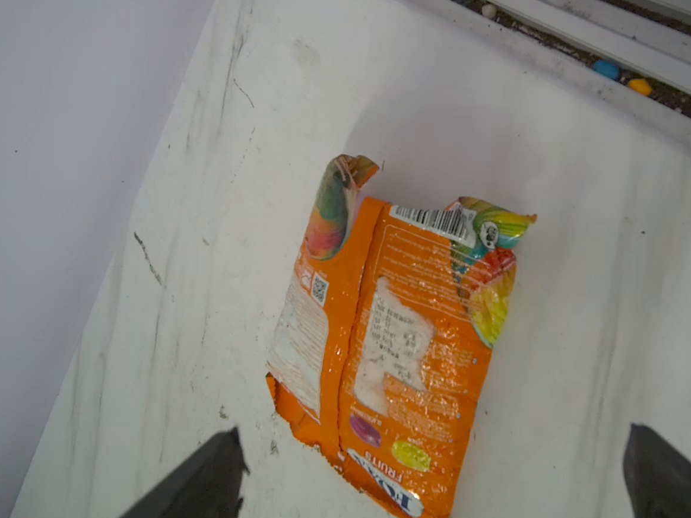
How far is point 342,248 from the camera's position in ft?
0.579

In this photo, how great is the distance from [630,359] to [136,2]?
16.54 inches

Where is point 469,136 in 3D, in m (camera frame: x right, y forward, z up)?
(0.061, 0.185, 0.057)

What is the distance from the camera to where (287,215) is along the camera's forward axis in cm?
27.8

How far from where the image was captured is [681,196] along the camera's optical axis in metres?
0.125

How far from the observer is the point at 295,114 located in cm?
27.5

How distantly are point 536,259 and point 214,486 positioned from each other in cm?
13.6

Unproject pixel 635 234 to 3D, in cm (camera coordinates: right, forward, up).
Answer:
(11.2, 13.6, 0.8)

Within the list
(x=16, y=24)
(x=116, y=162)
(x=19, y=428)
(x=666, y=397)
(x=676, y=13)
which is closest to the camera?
(x=666, y=397)

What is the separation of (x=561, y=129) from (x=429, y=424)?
0.131 metres

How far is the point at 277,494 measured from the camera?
0.904ft

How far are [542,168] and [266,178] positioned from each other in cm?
19.3

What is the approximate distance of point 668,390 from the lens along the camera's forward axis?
0.129 m

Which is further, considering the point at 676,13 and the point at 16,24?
the point at 16,24

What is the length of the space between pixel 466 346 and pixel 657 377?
0.071 m

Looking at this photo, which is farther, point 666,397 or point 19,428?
point 19,428

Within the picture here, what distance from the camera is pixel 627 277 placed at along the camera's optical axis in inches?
5.43

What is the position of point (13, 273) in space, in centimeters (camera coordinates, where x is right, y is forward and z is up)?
(-30.0, 44.7, -0.9)

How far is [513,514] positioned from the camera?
170mm

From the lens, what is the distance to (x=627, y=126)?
136 mm

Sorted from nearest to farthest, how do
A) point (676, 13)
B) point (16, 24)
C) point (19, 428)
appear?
point (676, 13), point (16, 24), point (19, 428)

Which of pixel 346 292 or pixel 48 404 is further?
pixel 48 404

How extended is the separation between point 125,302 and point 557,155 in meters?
0.406
